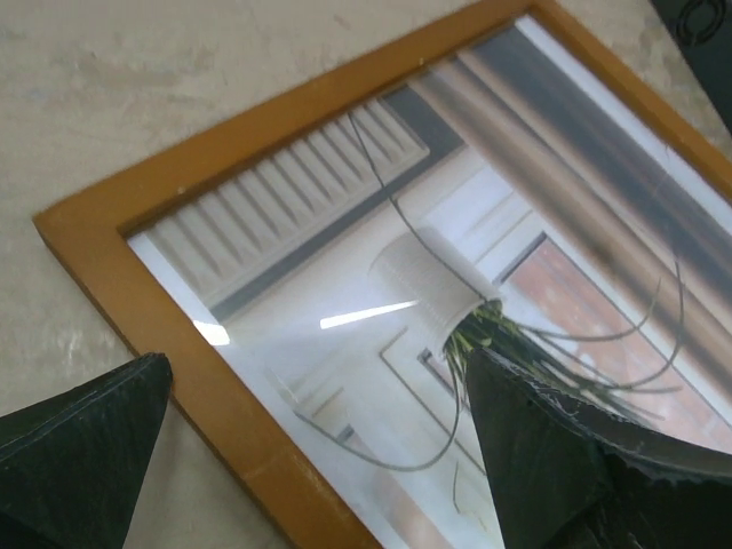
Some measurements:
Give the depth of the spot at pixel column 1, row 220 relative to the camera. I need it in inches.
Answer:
6.9 in.
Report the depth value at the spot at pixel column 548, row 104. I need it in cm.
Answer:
29.7 cm.
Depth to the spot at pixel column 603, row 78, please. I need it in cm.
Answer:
32.0 cm.
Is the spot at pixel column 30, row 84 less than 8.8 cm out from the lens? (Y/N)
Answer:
N.
